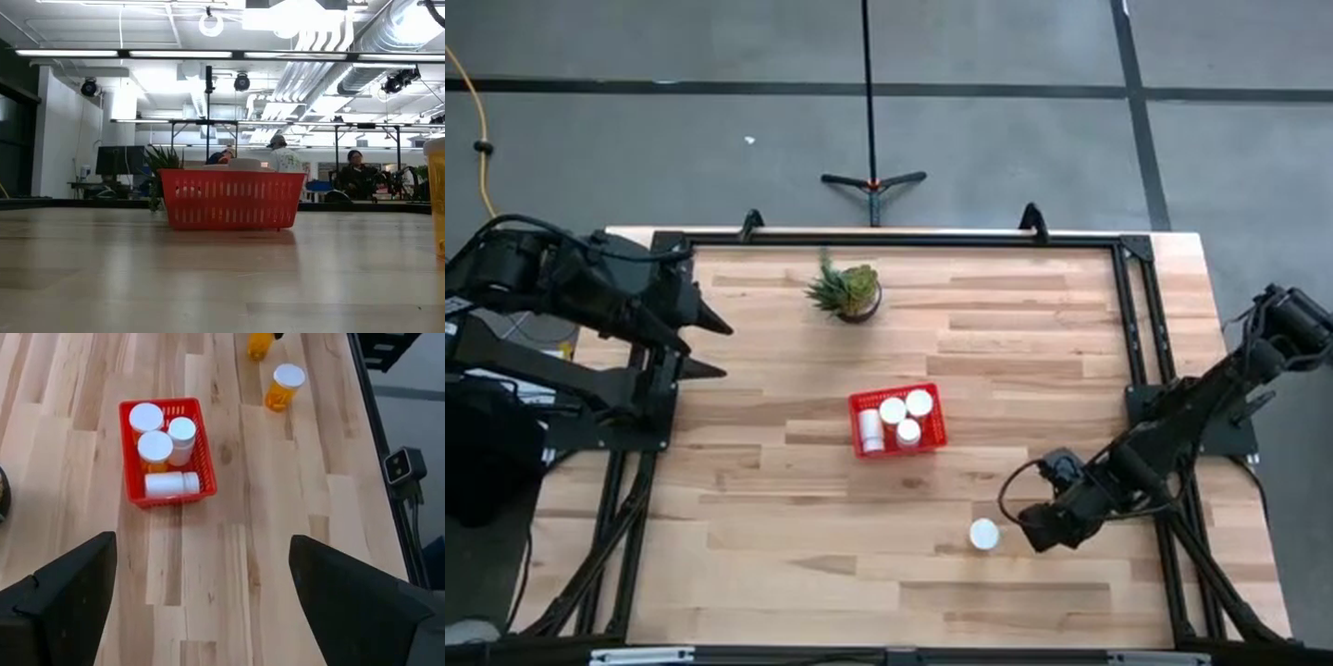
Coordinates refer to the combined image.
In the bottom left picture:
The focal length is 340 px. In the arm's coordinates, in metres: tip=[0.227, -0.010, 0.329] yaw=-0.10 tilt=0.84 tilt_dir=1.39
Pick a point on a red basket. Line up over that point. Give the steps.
Red basket: at (167, 452)
Going straight down, the gripper lands at: (165, 641)
Gap right in the image ≈ -0.003 m
Gap up in the image ≈ 0.215 m
Image right, in the arm's axes = (cos(yaw), sin(yaw)) = (cos(-0.10), sin(-0.10)) = (0.995, -0.100)
Image up, in the arm's axes = (-sin(yaw), cos(yaw)) = (0.100, 0.995)
Move = gap right * image right + gap up * image up = -0.003 * (0.995, -0.100) + 0.215 * (0.100, 0.995) = (0.019, 0.214) m
New position = tip + move = (0.227, -0.010) + (0.019, 0.214) = (0.246, 0.204) m
Distance to move = sqrt(0.019^2 + 0.214^2) = 0.215 m
Lined up before moving (within 0.02 m)? 0.215 >= 0.02, so no
